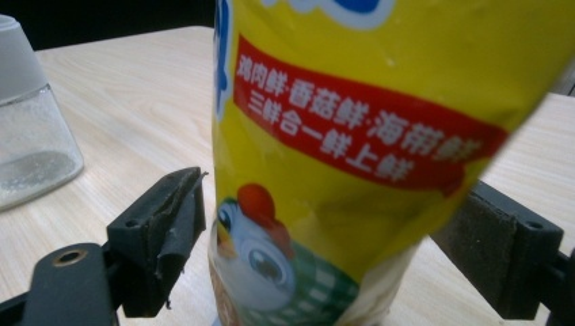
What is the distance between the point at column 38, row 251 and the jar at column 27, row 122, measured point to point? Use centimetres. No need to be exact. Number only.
8
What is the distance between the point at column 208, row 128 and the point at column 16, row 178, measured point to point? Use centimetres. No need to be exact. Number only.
15
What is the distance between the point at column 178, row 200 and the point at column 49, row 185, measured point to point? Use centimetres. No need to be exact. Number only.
19
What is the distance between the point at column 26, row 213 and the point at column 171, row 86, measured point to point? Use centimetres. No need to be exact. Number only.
24
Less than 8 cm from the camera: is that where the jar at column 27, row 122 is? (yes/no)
No
